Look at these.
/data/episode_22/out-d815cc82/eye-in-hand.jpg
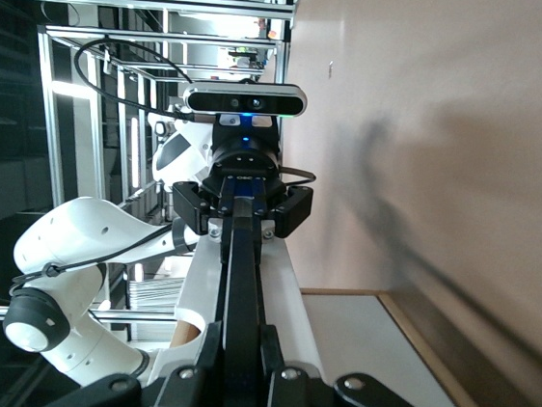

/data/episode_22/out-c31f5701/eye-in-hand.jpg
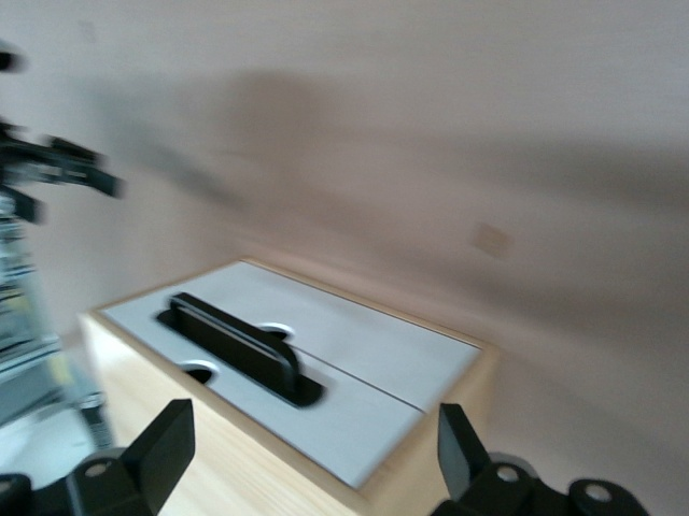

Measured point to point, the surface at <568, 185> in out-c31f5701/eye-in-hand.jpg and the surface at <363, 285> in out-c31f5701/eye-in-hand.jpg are 23 centimetres apart.
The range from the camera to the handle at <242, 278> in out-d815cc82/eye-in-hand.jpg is 18 centimetres.
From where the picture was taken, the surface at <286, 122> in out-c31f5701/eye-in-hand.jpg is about 45 centimetres away.
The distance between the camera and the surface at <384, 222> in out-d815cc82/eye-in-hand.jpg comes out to 41 centimetres.
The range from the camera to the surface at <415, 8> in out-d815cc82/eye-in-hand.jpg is 35 centimetres.
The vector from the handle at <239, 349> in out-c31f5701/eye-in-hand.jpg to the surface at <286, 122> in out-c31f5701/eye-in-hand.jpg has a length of 25 centimetres.
